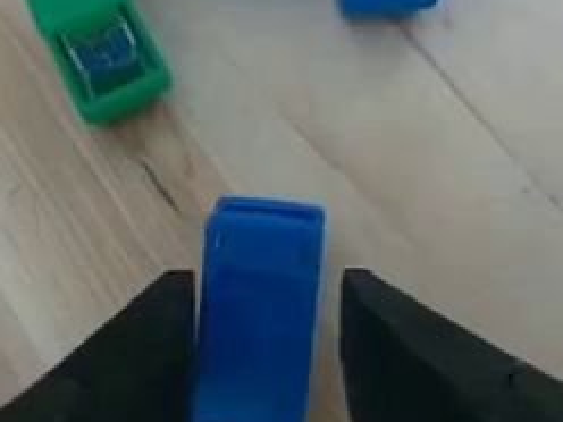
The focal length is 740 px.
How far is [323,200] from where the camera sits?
0.436 feet

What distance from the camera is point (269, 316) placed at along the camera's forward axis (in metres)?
0.111

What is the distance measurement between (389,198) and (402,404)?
55 mm

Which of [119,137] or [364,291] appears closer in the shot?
[364,291]

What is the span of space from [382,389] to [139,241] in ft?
0.186

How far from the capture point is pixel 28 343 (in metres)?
0.125

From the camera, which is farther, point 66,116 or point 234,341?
point 66,116

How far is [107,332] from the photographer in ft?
0.268

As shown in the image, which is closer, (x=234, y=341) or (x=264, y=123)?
(x=234, y=341)

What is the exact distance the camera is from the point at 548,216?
13.3 centimetres

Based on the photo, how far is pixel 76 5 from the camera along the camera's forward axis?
0.381 ft

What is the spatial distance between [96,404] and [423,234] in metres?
0.080

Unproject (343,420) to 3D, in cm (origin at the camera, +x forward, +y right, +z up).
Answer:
(12.2, 1.0, -3.4)

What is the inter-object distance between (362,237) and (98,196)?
4.8 centimetres

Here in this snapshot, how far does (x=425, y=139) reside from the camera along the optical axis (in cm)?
13.7

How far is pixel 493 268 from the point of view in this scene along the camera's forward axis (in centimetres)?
13.1

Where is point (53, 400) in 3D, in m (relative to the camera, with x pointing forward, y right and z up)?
(0.065, -0.021, -0.017)
